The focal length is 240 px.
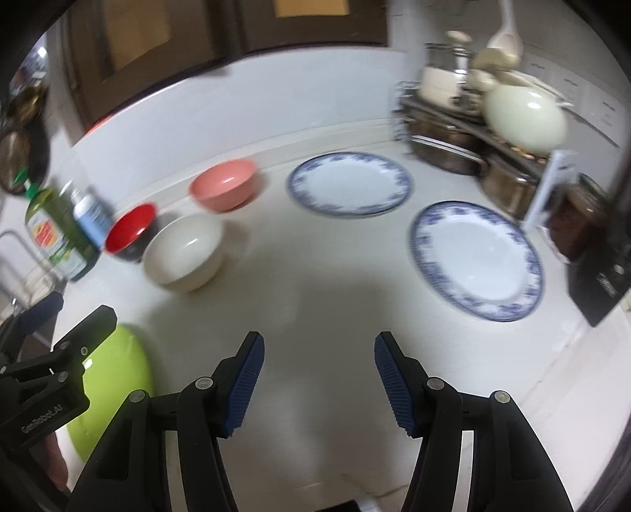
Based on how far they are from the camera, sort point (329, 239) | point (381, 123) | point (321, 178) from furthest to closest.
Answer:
point (381, 123)
point (321, 178)
point (329, 239)

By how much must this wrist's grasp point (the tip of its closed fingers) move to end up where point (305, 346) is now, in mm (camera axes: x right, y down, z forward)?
(-14, 39, 105)

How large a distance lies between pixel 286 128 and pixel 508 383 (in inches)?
21.78

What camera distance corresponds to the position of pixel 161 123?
319mm

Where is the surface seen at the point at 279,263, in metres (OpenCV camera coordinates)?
(-0.050, -0.009, 0.305)

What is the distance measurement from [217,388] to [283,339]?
17.3 cm

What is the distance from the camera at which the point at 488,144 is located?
306 millimetres

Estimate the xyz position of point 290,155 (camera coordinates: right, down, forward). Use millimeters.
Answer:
(-61, -243, 470)

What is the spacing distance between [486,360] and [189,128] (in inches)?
22.74

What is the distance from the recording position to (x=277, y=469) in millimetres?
158

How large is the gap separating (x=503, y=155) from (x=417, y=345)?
0.341 m

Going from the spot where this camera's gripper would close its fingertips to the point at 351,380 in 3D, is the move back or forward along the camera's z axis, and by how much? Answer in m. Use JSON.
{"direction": "forward", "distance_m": 0.079}

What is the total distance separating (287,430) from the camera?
18.2cm

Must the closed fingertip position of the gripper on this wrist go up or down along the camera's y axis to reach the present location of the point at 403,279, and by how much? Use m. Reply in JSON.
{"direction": "up", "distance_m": 0.026}

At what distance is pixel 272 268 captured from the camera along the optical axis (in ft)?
0.989

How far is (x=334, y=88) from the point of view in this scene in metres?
0.396

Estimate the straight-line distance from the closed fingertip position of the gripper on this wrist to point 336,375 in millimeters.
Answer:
105

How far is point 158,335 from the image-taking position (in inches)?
9.89

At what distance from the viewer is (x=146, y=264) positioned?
0.261m

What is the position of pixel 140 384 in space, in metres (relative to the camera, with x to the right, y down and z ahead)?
(-0.202, 0.130, 0.197)

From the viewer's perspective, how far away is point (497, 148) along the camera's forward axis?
289 mm

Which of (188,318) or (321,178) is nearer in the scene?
(188,318)

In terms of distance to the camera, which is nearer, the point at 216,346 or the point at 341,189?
the point at 216,346

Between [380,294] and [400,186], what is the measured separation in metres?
0.214

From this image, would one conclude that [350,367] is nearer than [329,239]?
Yes

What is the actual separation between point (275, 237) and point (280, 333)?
145 millimetres

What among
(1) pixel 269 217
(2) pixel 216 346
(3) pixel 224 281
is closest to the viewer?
(2) pixel 216 346
